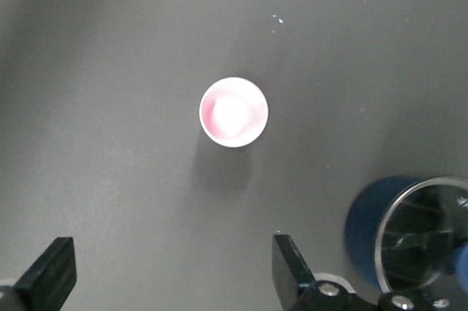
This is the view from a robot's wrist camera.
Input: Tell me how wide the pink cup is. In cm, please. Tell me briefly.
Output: Measured across, the pink cup comes to 8 centimetres.
